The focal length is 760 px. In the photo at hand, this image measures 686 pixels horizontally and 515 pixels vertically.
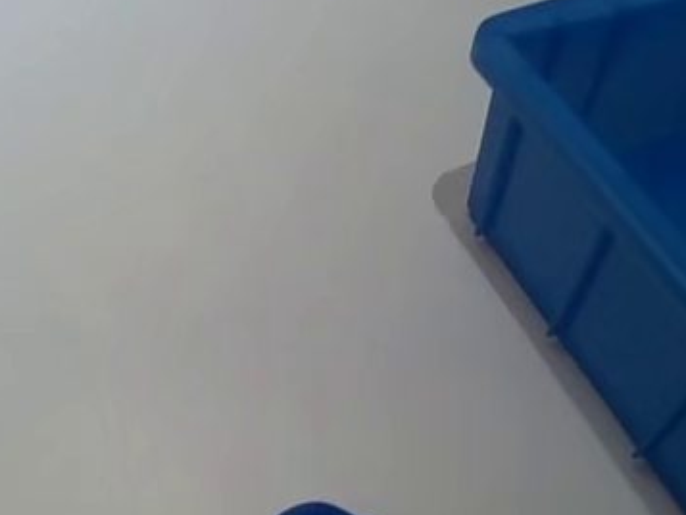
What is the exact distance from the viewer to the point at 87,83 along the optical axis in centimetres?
31.0

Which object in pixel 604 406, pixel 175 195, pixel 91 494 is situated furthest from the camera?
pixel 175 195

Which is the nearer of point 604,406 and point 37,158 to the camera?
point 604,406

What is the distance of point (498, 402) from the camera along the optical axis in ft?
0.764

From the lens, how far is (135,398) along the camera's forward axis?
0.730ft

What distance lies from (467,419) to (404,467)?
26mm

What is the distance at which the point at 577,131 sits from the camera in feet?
0.653

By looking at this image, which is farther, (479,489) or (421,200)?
(421,200)

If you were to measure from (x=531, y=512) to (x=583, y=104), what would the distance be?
13.6 centimetres

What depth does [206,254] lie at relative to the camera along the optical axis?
259mm

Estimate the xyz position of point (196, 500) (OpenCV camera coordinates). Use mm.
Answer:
(-41, 68, 205)

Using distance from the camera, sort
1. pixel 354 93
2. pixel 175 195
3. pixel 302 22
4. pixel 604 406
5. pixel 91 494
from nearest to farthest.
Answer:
1. pixel 91 494
2. pixel 604 406
3. pixel 175 195
4. pixel 354 93
5. pixel 302 22

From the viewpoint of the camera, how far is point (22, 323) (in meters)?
0.236

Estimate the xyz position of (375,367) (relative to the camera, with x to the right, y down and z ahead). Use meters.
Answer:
(0.010, 0.035, 0.237)

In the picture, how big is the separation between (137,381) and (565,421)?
0.432 feet

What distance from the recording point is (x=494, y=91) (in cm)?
21.8

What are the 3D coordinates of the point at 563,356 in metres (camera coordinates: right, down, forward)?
(0.072, 0.032, 0.245)

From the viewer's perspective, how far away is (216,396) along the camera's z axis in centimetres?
22.6

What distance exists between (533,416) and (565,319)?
3.2cm

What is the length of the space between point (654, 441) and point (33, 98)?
10.08 inches

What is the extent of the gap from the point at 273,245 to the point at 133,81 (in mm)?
102

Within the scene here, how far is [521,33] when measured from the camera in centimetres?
22.5
